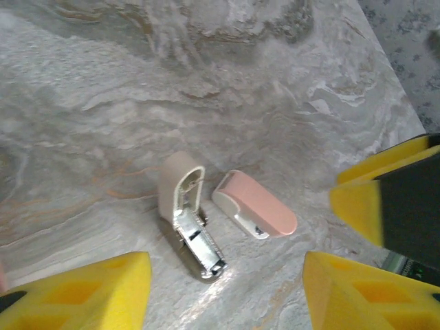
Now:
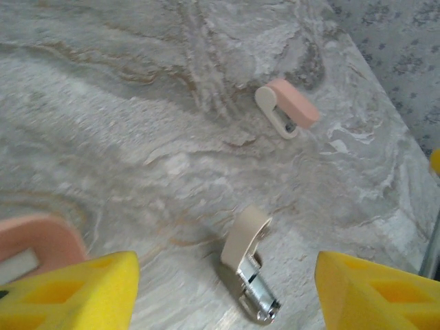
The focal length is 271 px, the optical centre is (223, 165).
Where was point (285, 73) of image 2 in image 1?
[264, 23]
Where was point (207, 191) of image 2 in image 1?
[156, 143]
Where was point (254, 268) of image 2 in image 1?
[197, 225]
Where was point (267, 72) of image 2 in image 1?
[242, 20]
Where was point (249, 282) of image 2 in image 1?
[191, 239]
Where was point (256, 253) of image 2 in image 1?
[200, 209]
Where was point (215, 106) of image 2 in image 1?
[174, 53]
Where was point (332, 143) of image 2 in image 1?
[312, 102]
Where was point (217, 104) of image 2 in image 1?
[177, 51]
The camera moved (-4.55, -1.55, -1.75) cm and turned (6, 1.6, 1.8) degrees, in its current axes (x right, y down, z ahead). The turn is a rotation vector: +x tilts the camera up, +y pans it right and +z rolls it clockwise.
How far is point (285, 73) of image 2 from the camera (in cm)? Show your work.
In image 1: (264, 23)
Lens distortion: small
Corrected for the turn = (264, 23) rotated by (-6, -1.6, -1.8) degrees = (251, 57)
Shift in x = 251 - 285 = -34 px
Pixels from centre = 251 - 223 = 28 px
Depth = (focal length * move right - pixels from centre * move ahead) / shift = (271 * (-4.55) - 28 * (-1.75)) / (-34) = (-1233.05 - (-49)) / (-34) = -1184.05 / (-34) = 34.8 cm
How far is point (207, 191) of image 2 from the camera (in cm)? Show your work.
In image 1: (156, 143)
Lens distortion: small
Corrected for the turn = (156, 143) rotated by (-6, -1.6, -1.8) degrees = (148, 174)
Shift in x = 148 - 207 = -59 px
Pixels from centre = 148 - 223 = -75 px
Depth = (focal length * move right - pixels from centre * move ahead) / shift = (271 * (-4.55) - (-75) * (-1.75)) / (-59) = (-1233.05 - 131.25) / (-59) = -1364.3 / (-59) = 23.1 cm
